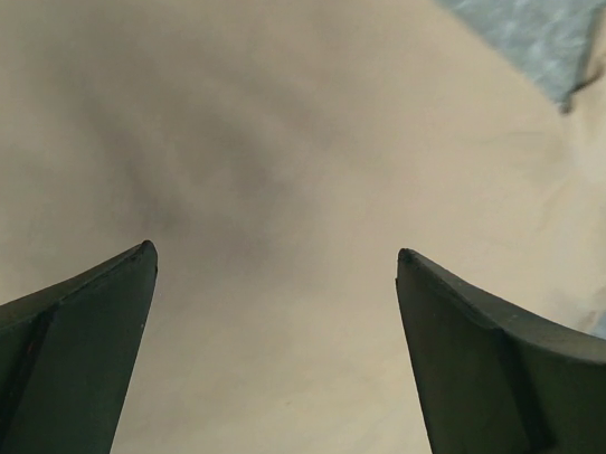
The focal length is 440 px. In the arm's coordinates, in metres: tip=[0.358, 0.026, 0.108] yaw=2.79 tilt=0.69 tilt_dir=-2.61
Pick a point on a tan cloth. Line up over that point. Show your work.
Tan cloth: pixel (253, 102)
Spot straight below the gripper: (199, 180)
Gap right in the picture ≈ 0.030 m
Gap up in the picture ≈ 0.039 m
Picture right, in the arm's axes = (cos(yaw), sin(yaw)) = (cos(2.79), sin(2.79)) = (-0.939, 0.344)
Picture up, in the arm's axes = (-sin(yaw), cos(yaw)) = (-0.344, -0.939)
Move = gap right * picture right + gap up * picture up = 0.030 * (-0.939, 0.344) + 0.039 * (-0.344, -0.939) = (-0.042, -0.026) m
Target = tip + move = (0.358, 0.026) + (-0.042, -0.026) = (0.316, 0.000) m
Distance to move = sqrt((-0.042)^2 + (-0.026)^2) = 0.049 m
Lined up to begin with (within 0.02 m)? 0.049 >= 0.02, so no
